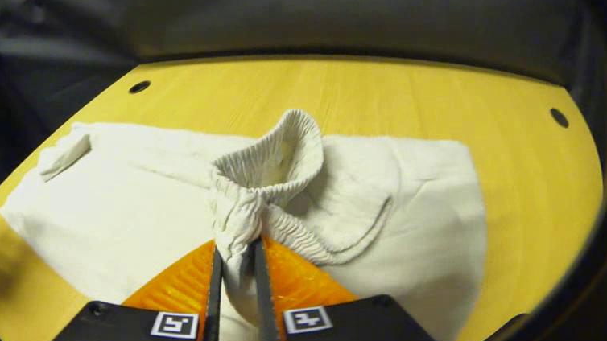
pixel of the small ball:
No small ball in view
